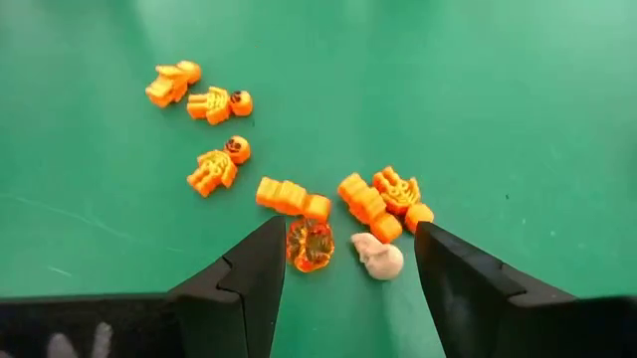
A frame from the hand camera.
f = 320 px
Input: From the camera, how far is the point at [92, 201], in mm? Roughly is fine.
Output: approximately 167 mm
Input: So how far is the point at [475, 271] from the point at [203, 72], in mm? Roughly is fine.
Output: approximately 198 mm
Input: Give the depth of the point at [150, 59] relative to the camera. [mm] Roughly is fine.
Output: approximately 215 mm
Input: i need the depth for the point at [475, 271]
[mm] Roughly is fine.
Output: approximately 69 mm
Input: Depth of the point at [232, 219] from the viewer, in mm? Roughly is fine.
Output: approximately 161 mm
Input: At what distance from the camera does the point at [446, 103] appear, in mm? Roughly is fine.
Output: approximately 192 mm
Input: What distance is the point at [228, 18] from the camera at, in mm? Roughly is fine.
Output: approximately 232 mm
